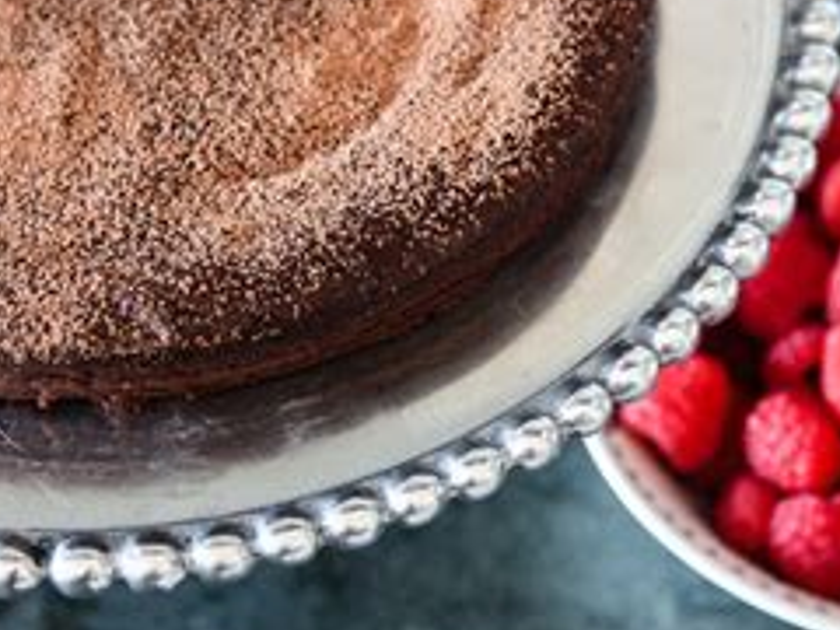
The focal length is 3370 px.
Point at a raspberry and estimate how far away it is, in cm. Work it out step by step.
Pixel: (684, 411)
Opposite edges: (659, 453), (715, 362)
Apparent size = sqrt((715 - 659)^2 + (453 - 362)^2) = 107 px
True size ≈ 2.3 cm
Depth = focal length * true size / apparent size = 3370 * 2.3 / 107 = 72.4 cm
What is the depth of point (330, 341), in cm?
66.2
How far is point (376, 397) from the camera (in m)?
0.666
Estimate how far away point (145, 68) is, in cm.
67.3
